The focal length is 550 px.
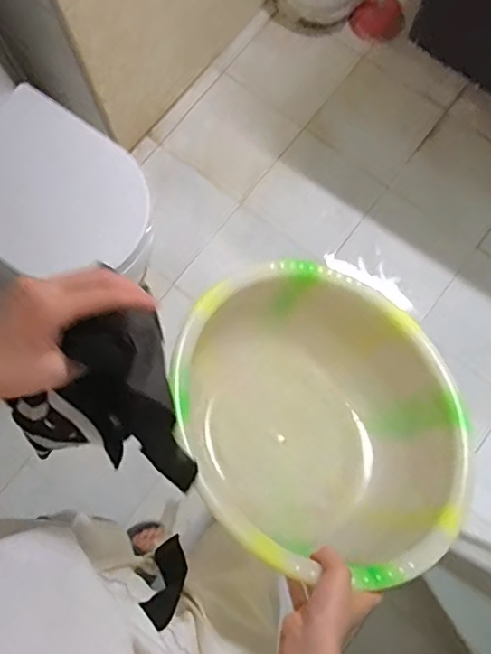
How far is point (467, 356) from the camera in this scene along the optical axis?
4.892ft

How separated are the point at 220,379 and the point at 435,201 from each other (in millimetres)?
1083

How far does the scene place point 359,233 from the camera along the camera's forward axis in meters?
1.568

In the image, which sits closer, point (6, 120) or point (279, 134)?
point (6, 120)

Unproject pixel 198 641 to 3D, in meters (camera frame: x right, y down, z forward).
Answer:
(-0.043, 0.289, 0.515)

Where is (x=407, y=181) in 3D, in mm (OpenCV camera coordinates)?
(462, -417, 1578)

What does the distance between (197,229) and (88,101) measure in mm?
440

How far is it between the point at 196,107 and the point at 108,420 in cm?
140.1

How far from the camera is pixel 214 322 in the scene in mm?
735

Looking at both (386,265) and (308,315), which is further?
(386,265)

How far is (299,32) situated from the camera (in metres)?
1.626

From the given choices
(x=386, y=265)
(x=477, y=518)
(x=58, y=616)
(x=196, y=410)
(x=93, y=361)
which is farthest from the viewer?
(x=386, y=265)

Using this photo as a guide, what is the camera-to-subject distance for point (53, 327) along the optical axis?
0.376 meters

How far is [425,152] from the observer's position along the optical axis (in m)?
1.584

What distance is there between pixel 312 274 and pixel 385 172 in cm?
98.1

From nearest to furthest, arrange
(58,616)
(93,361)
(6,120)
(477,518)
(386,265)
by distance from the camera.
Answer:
(58,616), (93,361), (6,120), (477,518), (386,265)

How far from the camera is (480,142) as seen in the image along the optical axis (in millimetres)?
1561

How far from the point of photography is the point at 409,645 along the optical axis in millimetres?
1381

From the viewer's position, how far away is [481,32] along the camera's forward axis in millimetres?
1150

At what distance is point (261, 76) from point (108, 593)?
1544 millimetres

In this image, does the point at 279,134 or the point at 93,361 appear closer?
the point at 93,361

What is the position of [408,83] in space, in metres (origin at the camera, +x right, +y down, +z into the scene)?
(0.477, -0.716, 1.617)

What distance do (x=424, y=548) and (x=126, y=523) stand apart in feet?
3.139
